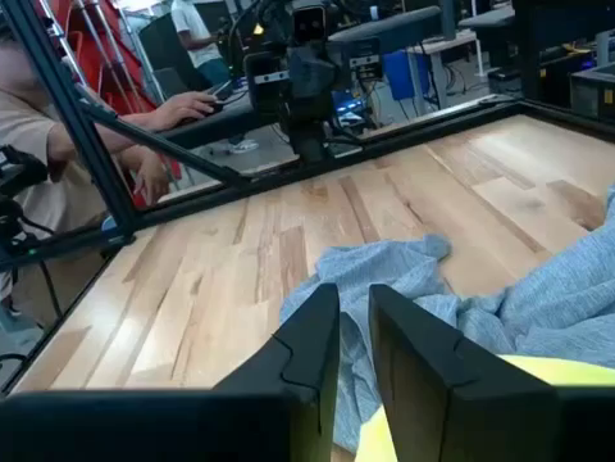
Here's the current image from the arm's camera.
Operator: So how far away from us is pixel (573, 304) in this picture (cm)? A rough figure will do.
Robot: roughly 26 centimetres
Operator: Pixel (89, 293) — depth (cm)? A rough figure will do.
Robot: roughly 59 centimetres
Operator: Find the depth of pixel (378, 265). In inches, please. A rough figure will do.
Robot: roughly 15 inches
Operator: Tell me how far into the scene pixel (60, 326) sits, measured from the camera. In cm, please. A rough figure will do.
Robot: roughly 53 centimetres
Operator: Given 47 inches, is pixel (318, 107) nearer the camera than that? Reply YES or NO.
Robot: YES
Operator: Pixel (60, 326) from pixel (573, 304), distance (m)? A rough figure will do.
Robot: roughly 0.55 metres
